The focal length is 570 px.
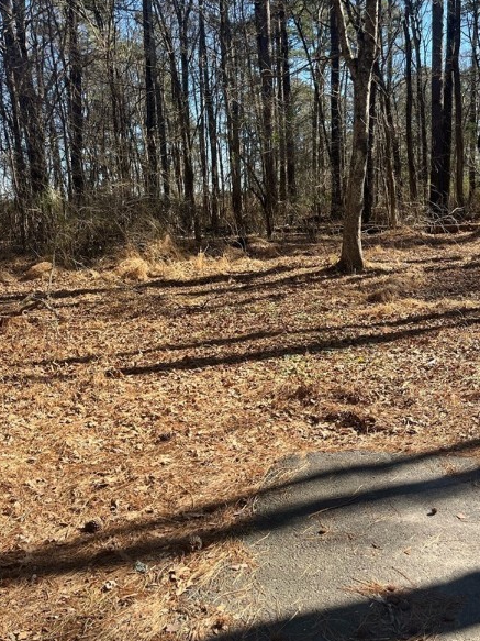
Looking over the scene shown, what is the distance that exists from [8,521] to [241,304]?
5.83 m

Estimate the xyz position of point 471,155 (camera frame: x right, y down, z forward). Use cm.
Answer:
(1193, -849, 2883)

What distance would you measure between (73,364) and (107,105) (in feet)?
42.9

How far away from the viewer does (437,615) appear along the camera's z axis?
2.34m

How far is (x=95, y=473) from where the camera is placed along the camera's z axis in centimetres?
379

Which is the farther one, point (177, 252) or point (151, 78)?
point (151, 78)

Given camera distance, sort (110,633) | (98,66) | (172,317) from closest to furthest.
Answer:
(110,633) < (172,317) < (98,66)

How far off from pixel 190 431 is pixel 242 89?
12881 millimetres

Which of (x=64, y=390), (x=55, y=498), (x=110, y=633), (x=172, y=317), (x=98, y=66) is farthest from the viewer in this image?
(x=98, y=66)

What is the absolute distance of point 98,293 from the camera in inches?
397

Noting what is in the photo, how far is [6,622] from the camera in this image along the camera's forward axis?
2523 mm

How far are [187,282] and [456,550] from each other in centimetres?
843

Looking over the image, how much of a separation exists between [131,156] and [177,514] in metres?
13.3

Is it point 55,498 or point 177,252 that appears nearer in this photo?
point 55,498

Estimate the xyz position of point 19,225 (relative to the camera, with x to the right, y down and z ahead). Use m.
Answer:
(-5.56, -2.39, 14.40)

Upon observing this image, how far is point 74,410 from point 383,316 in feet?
13.8

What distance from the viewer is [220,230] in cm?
1636

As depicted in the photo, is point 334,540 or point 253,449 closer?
point 334,540

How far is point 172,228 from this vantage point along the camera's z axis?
14724 mm

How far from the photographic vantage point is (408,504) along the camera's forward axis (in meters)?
3.15

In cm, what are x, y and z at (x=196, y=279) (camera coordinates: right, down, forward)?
(-84, -78, 1086)

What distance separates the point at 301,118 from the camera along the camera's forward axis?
1867 cm

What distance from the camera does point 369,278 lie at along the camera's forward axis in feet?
32.2
